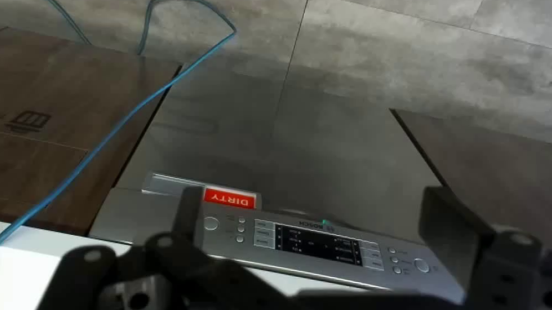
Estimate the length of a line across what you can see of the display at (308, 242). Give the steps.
Real span ≈ 11.1 cm
Edges: (276, 236), (360, 252)
Span in the image = √((360 - 276)² + (252 - 236)²) = 86 px
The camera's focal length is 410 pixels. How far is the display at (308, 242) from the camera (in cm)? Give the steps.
Depth = focal length × real span / span in the image = 410 × 11.1 / 86 = 52.9 cm
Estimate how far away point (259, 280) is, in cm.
9.2
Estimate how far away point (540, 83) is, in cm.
109.1
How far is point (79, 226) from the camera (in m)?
0.493
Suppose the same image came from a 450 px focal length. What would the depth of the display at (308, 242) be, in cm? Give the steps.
Depth = focal length × real span / span in the image = 450 × 11.1 / 86 = 58.1 cm
